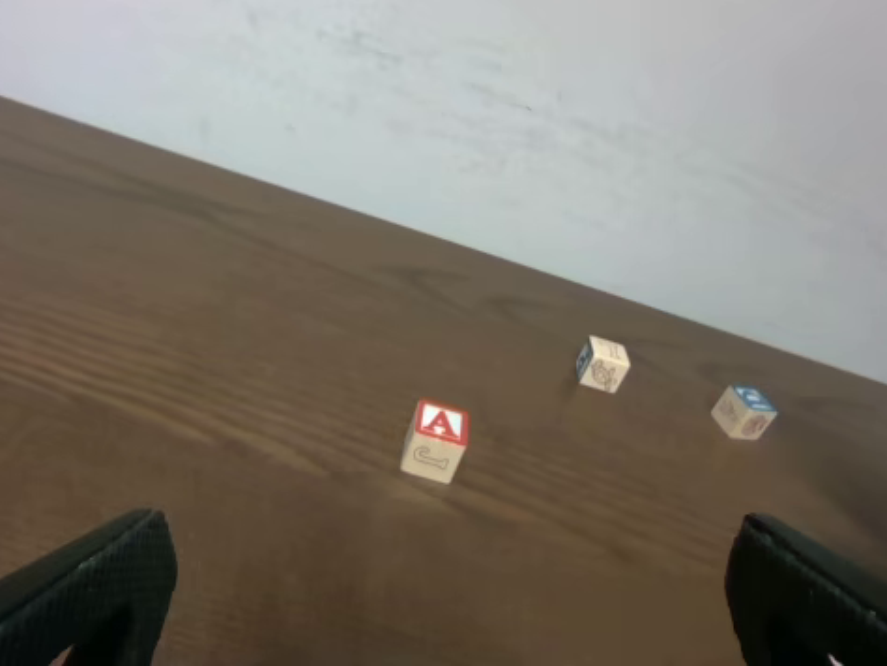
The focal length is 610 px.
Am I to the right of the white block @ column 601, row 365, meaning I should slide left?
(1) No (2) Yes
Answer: 1
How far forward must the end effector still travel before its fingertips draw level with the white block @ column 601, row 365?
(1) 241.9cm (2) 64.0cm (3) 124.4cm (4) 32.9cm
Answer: 4
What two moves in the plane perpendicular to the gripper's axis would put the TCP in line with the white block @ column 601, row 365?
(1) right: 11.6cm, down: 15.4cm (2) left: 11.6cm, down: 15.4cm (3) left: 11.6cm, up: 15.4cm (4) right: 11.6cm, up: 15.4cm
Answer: 1
